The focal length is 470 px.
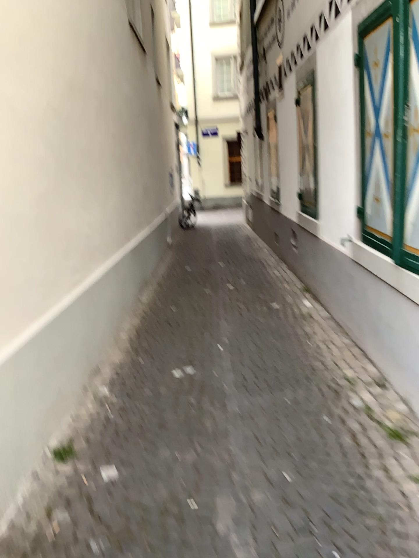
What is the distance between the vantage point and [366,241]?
3.40 meters

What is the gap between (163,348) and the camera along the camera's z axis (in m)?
4.18

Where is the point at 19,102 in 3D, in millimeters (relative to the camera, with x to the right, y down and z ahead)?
(-994, -913, 2451)

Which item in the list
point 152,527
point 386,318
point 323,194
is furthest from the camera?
point 323,194

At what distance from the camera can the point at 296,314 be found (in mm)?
4918

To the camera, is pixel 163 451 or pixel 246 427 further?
pixel 246 427

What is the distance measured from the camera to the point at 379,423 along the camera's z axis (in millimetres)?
2672

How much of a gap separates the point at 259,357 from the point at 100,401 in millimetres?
1363

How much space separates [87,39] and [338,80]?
211 cm

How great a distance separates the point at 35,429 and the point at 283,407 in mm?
1499

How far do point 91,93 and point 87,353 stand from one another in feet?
7.14

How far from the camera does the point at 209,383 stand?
3449mm

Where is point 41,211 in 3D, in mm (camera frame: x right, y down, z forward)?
(-974, -381, 2711)

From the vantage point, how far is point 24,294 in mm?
2432

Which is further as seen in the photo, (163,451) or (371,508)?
(163,451)

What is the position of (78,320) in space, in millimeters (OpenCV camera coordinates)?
(-919, 301, 3277)

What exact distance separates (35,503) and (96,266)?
2072mm

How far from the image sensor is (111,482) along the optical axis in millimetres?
2340

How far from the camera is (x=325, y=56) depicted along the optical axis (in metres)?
4.22

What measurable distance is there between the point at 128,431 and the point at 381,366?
1.75 meters

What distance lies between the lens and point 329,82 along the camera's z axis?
13.6 feet

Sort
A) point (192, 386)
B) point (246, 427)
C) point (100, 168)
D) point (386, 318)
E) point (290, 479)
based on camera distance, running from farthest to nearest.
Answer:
point (100, 168) > point (192, 386) > point (386, 318) > point (246, 427) > point (290, 479)

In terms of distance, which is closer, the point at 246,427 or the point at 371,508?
the point at 371,508
